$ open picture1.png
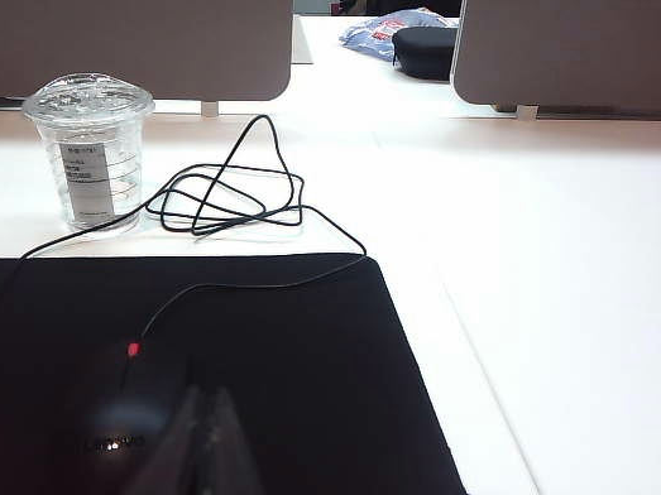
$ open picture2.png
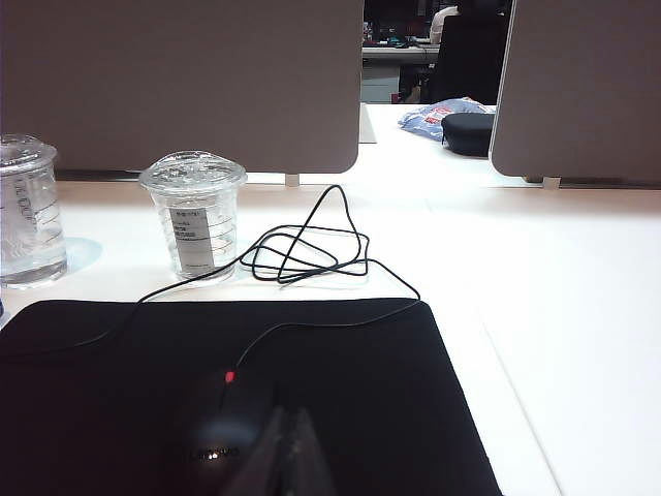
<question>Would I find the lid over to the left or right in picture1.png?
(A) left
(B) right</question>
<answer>A</answer>
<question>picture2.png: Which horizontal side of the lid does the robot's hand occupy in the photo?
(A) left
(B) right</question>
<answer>B</answer>
